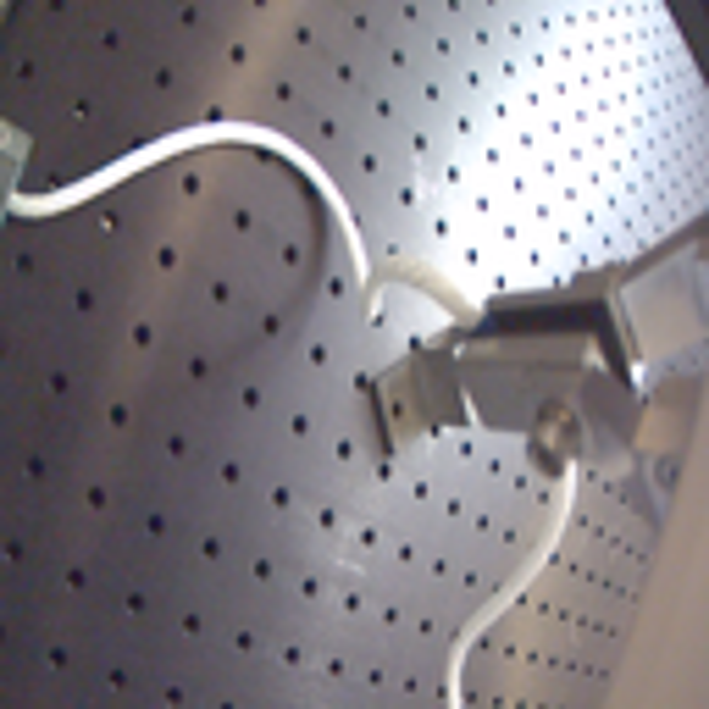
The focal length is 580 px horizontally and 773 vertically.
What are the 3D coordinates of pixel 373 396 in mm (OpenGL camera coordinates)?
(6, -13, -269)

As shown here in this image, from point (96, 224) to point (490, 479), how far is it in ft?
0.73

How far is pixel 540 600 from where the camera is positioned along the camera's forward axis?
34.4 centimetres

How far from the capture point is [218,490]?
225mm

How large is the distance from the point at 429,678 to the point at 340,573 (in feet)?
0.25

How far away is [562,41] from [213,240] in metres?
0.28

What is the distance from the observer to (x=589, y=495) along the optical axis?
0.38 m

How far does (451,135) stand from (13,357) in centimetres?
22.6

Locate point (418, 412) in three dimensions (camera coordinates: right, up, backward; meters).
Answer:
(0.028, -0.019, -0.280)

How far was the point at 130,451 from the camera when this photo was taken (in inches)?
8.06

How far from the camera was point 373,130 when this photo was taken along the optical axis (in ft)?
0.89

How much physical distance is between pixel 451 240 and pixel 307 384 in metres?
0.10

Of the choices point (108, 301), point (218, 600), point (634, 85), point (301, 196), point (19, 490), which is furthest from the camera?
point (634, 85)

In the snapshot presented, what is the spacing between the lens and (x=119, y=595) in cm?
20.0

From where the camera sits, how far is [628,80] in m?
0.42

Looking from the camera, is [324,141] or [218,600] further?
[324,141]

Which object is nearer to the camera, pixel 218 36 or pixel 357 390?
pixel 218 36

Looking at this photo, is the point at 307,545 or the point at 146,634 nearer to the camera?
the point at 146,634

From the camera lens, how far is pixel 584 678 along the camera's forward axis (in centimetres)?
37.7

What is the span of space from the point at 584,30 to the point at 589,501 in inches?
10.06

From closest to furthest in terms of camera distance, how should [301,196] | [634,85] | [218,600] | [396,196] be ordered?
[218,600], [301,196], [396,196], [634,85]

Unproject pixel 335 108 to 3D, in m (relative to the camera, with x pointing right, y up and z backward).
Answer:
(-0.011, 0.086, -0.258)

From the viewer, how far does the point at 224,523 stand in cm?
22.6
